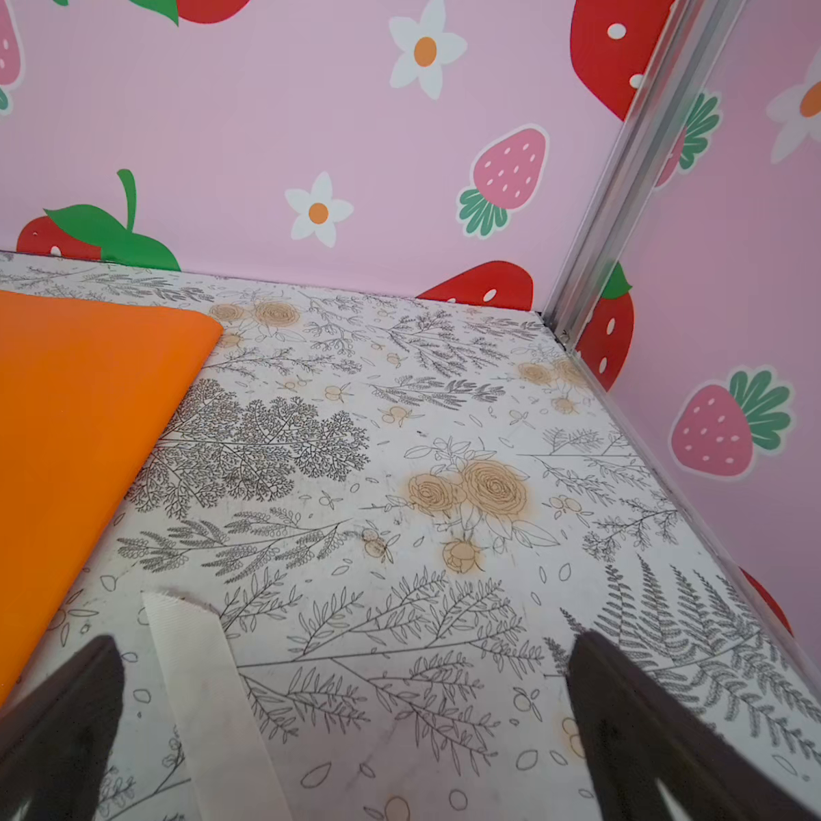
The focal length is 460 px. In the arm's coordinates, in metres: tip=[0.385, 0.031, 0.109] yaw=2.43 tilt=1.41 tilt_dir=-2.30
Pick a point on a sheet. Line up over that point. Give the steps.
Sheet: pixel (411, 511)
Going straight down, the gripper lands at: (298, 819)
Offset right in the image ≈ 0.052 m
Offset up in the image ≈ 0.125 m
Image right, in the arm's axes = (cos(yaw), sin(yaw)) = (cos(2.43), sin(2.43)) = (-0.757, 0.653)
Image up, in the arm's axes = (-sin(yaw), cos(yaw)) = (-0.653, -0.757)
Move = offset right × image right + offset up × image up = 0.052 × (-0.757, 0.653) + 0.125 × (-0.653, -0.757) = (-0.121, -0.061) m
New position = tip + move = (0.385, 0.031) + (-0.121, -0.061) = (0.264, -0.030) m
Distance to move = √((-0.121)² + (-0.061)²) = 0.136 m
Already lined up (within 0.02 m)? 0.136 ≥ 0.02, so no
